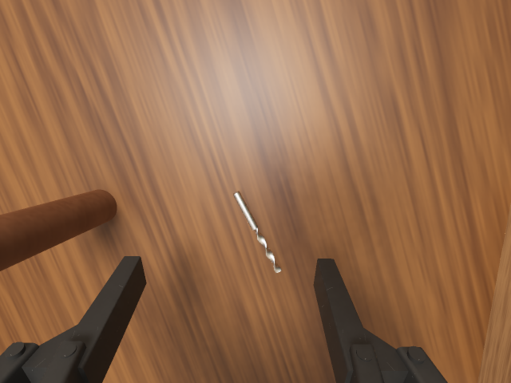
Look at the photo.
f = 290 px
How far do the fingertips need to slide left or right to match up with the cylinder?
Roughly 0.079 m to the left for the cylinder.
Please report the distance between the fingertips and the drill bit.
Close to 0.046 m.
Robot, how far are your fingertips from point (456, 345)?
Something like 0.153 m.
